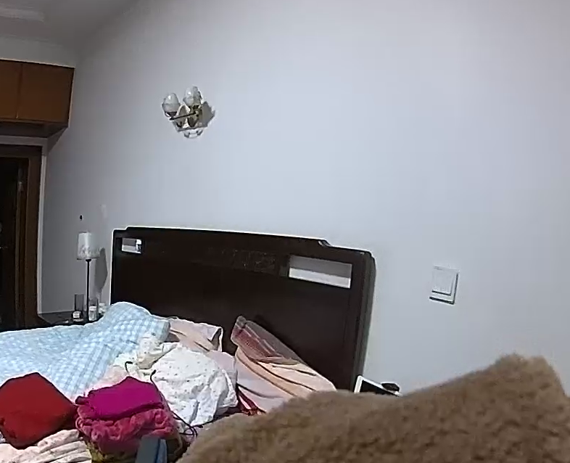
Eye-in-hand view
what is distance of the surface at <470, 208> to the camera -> That's 121.8 centimetres.
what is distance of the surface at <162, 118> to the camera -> That's 230.4 centimetres.
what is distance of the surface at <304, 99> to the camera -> That's 165.3 centimetres.
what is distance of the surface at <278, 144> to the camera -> That's 173.0 centimetres.
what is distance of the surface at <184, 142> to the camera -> That's 215.3 centimetres.
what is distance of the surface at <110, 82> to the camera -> That's 277.5 centimetres.
